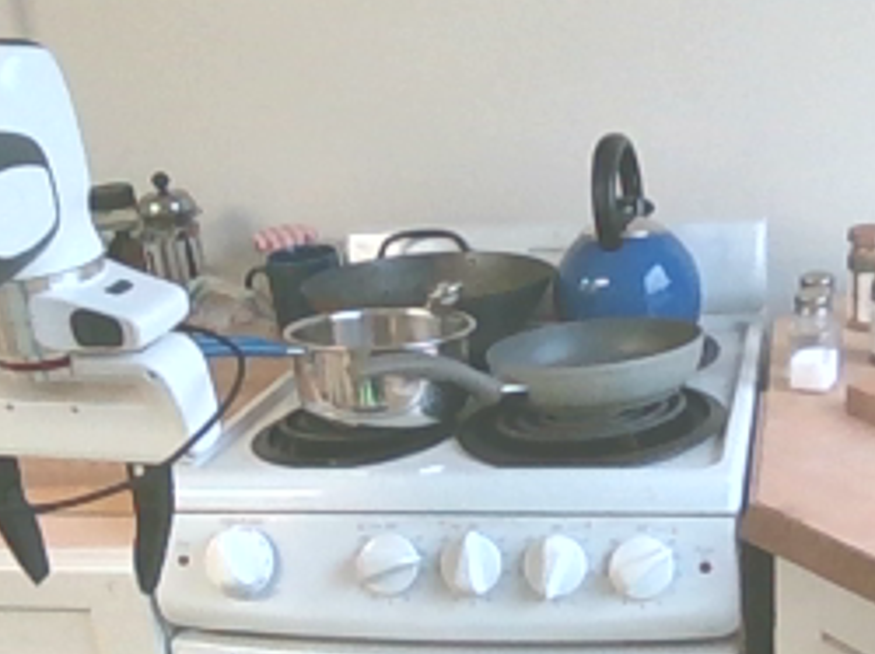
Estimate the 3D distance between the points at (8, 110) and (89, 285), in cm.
11.2
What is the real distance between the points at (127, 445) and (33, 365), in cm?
7.2
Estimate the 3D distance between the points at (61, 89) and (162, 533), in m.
0.28
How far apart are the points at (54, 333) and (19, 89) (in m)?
0.14
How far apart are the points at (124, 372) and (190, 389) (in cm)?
3.9
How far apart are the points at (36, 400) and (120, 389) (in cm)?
5.9
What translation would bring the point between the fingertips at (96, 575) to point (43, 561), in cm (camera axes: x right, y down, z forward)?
-3.8, -0.9, 0.8
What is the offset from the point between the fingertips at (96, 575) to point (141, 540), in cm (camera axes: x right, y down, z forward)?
4.1, -2.6, -3.7
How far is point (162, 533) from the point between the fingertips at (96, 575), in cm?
6.4
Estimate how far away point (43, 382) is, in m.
0.84
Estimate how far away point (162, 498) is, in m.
0.88
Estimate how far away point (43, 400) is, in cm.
84.4
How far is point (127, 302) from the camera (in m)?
0.81
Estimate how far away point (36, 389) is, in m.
0.84
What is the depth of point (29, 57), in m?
0.76
